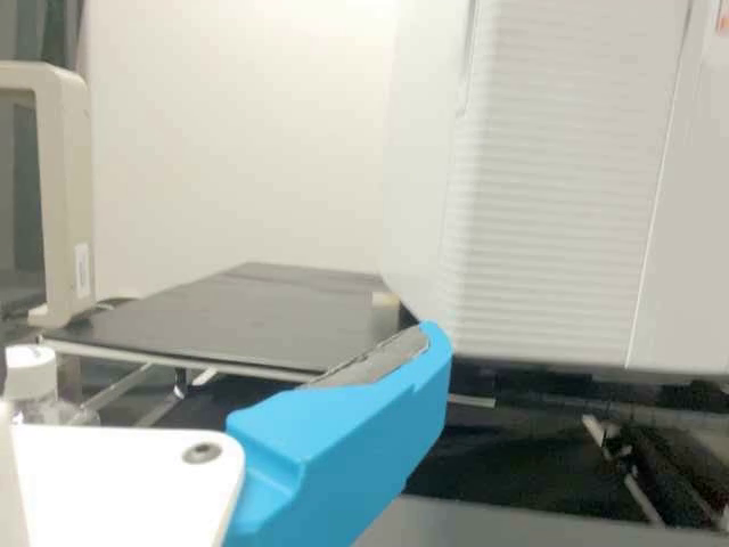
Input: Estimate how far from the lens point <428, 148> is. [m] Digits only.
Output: 0.45
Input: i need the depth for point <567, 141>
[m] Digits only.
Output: 0.34
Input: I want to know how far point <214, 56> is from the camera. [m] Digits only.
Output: 1.22
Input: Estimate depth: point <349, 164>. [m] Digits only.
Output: 1.22
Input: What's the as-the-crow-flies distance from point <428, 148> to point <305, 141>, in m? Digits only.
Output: 0.82
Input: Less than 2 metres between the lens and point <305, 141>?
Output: yes
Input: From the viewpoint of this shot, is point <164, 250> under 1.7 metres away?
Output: yes
